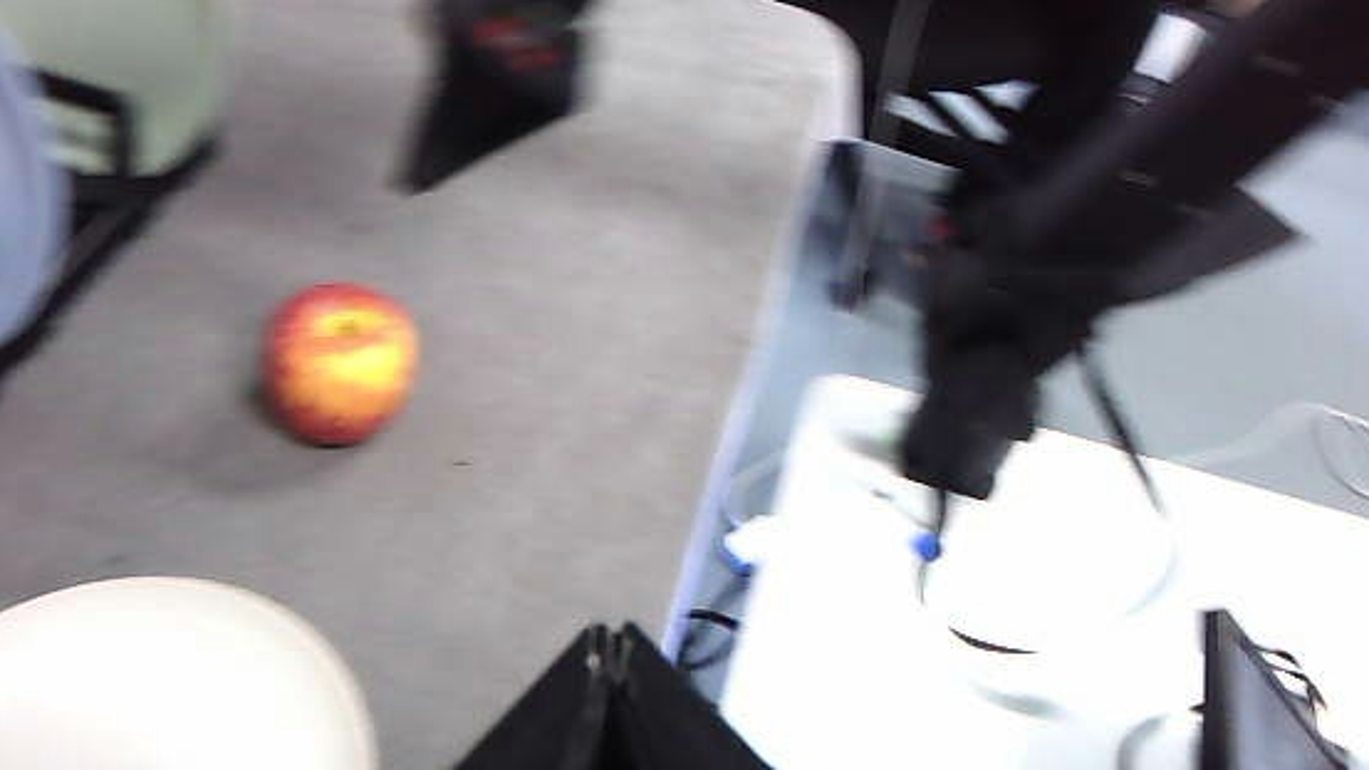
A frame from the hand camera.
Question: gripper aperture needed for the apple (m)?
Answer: Roughly 0.072 m.

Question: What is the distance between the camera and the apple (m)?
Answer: Estimated at 0.536 m.

